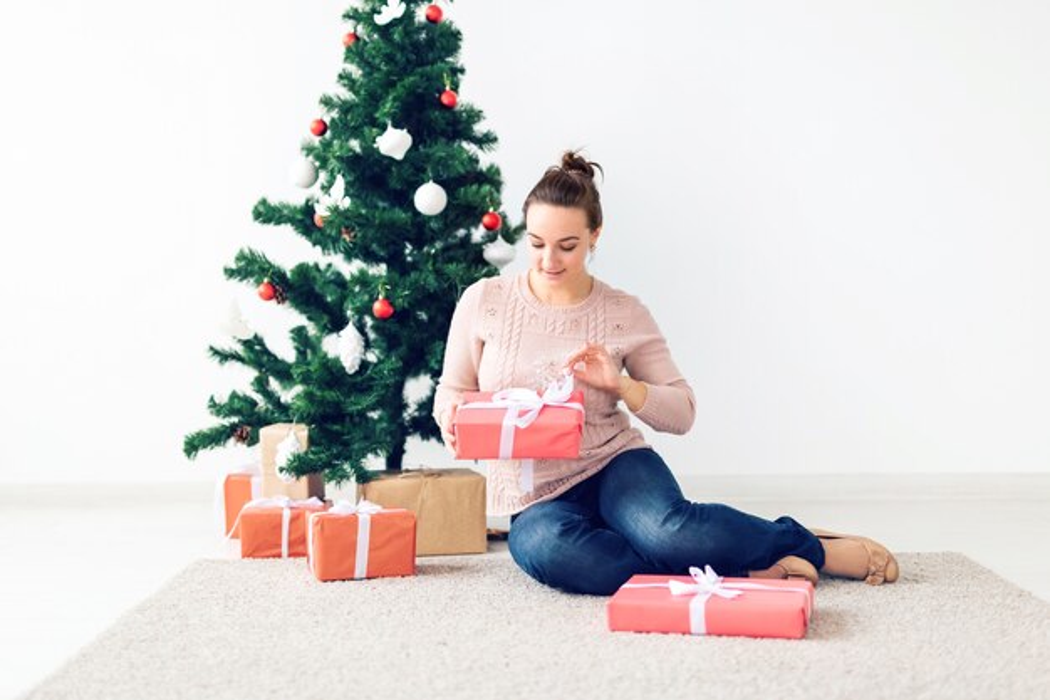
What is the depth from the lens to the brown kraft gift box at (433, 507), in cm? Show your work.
Opposite edges: (357, 496), (486, 496)
Real size across the line of sight ≈ 29.4 cm
Apparent size = 486 - 357 = 129 px
Focal length ≈ 1260 px
Depth = focal length · real size / apparent size = 1260 · 29.4 / 129 = 287.2 cm
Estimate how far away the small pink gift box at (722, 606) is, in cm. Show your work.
Opposite edges: (610, 597), (813, 606)
Real size across the line of sight ≈ 33.2 cm
Apparent size = √((813 - 610)² + (606 - 597)²) = 203 px
Depth = focal length · real size / apparent size = 1260 · 33.2 / 203 = 206.1 cm
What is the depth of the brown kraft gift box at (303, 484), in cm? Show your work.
Opposite edges: (293, 423), (293, 499)
Real size across the line of sight ≈ 18.1 cm
Apparent size = 499 - 423 = 76 px
Depth = focal length · real size / apparent size = 1260 · 18.1 / 76 = 300.1 cm
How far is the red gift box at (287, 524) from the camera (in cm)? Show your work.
Opposite edges: (242, 510), (326, 510)
Real size across the line of sight ≈ 18.5 cm
Apparent size = 326 - 242 = 84 px
Depth = focal length · real size / apparent size = 1260 · 18.5 / 84 = 277.5 cm
